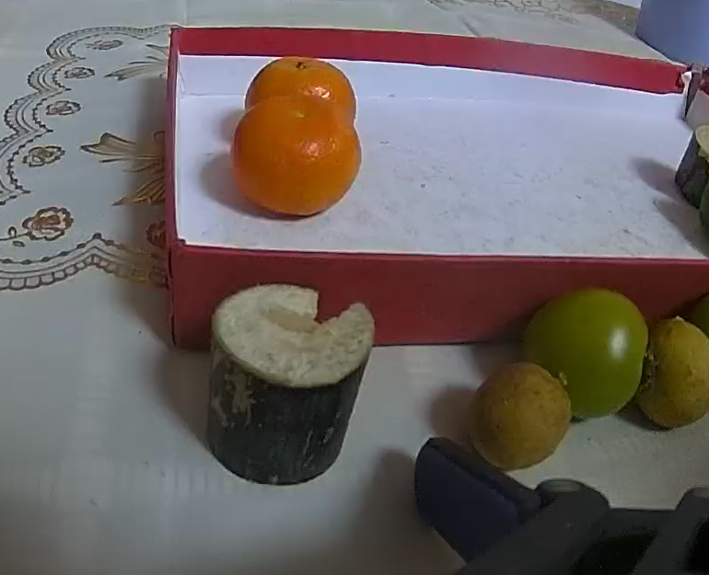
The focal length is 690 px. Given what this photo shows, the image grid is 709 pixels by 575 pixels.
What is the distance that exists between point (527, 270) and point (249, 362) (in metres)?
0.084

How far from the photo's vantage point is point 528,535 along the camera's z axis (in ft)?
0.283

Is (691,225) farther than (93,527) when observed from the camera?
Yes

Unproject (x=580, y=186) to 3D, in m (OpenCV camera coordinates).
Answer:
(0.103, -0.044, 0.295)

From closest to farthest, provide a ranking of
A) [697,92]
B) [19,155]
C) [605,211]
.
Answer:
[19,155]
[605,211]
[697,92]

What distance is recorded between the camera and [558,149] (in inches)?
12.66

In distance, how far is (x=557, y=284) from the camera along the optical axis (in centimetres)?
18.6

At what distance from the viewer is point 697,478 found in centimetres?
17.0

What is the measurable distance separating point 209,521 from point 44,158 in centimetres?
18.3

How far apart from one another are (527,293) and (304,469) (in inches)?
3.14

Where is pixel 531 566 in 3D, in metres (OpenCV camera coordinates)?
(0.023, 0.034, 0.079)

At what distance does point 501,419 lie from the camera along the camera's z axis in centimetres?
15.6

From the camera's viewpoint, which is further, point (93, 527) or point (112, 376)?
point (112, 376)

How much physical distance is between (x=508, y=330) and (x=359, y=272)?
0.173 ft

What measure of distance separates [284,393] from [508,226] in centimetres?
14.8

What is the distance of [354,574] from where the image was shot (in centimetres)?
13.5

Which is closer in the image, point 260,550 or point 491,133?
point 260,550

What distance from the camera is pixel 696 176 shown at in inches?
11.47

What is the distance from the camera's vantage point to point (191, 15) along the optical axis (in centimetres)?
43.8

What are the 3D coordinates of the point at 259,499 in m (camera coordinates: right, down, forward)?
(-0.020, 0.047, 0.147)

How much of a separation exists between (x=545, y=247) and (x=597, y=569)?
16.9cm

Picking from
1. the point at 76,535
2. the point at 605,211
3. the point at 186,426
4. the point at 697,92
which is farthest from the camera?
the point at 697,92

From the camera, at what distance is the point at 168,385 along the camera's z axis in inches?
6.71
